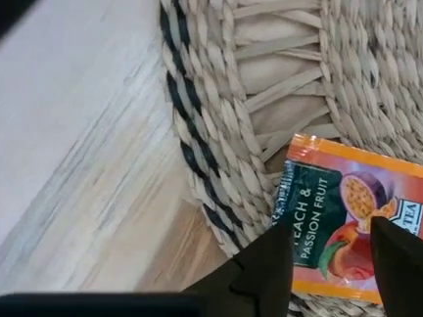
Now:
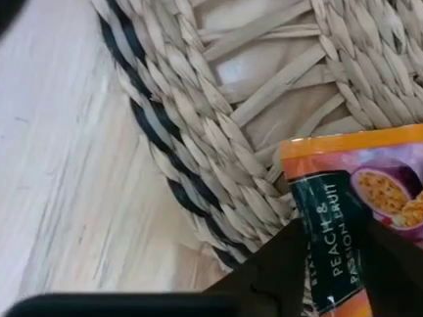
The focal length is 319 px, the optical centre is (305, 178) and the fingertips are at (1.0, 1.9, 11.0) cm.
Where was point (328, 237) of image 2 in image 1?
[298, 213]
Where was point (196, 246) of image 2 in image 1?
[194, 202]
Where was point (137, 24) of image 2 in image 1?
[190, 20]
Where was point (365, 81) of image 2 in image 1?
[347, 101]
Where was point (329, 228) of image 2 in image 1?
[303, 208]
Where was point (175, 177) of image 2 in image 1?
[188, 141]
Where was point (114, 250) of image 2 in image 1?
[123, 196]
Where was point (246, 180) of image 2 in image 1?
[244, 155]
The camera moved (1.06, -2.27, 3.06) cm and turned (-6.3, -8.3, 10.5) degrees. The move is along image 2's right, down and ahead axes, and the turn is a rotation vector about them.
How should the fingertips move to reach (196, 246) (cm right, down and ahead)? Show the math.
In image 1: (194, 202)
Lens distortion: small
Corrected for the turn = (194, 202) rotated by (6.3, 8.3, -10.5) degrees = (247, 182)
Parallax in y = 182 - 246 = -64 px
Pixels from centre = 182 - 178 = 4 px
Depth = (focal length * move down - pixels from centre * move ahead) / parallax = (319 * (-2.27) - 4 * 3.06) / (-64) = (-724.13 - 12.24) / (-64) = -736.37 / (-64) = 11.5 cm
Right of the camera = (x - centre x) * depth / focal length = (196 - 305) * 11.5 / 319 = -3.9 cm
Down from the camera = (y - centre y) * depth / focal length = (246 - 178) * 11.5 / 319 = 2.5 cm
From the fingertips = (right, down, depth) - fingertips = (-3.9, 2.5, 11.5) - (1.0, 1.9, 11.0) = (-4.9, 0.6, 0.5) cm
Between the fingers? maybe
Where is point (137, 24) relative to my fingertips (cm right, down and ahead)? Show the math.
In image 1: (190, 20)
Lens distortion: small
Corrected for the turn = (190, 20) rotated by (6.3, 8.3, -10.5) degrees = (205, 3)
Parallax in x = 205 - 137 = 68 px
Pixels from centre = 205 - 305 = -100 px
Depth = (focal length * move right - pixels from centre * move ahead) / parallax = (319 * 1.06 - (-100) * 3.06) / 68 = (338.14 - (-306)) / 68 = 644.14 / 68 = 9.5 cm
Right of the camera = (x - centre x) * depth / focal length = (137 - 305) * 9.5 / 319 = -5.0 cm
Down from the camera = (y - centre y) * depth / focal length = (24 - 178) * 9.5 / 319 = -4.6 cm
From the fingertips = (right, down, depth) - fingertips = (-5.0, -4.6, 9.5) - (1.0, 1.9, 11.0) = (-6.0, -6.5, -1.5) cm
Between the fingers? no
